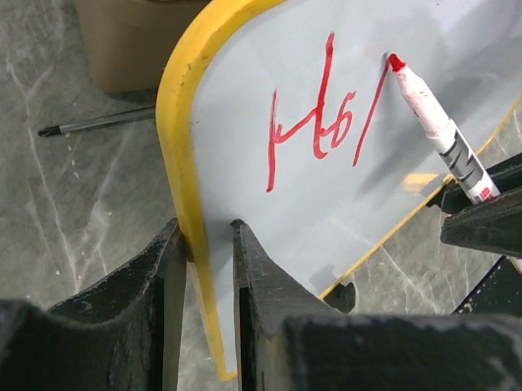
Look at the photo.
If a vertical crop line were drawn between the marker near (451, 144) and the word near (338, 130), which side, right or left, should you keep to retain the word near (338, 130)?
Answer: left
Swiping the word near (338, 130) away from the gripper: left or right, from the camera's view?
Answer: right
Where would the whiteboard near (465, 6) land, bottom or top, once the image is given a quarter-turn counterclockwise?
Answer: top
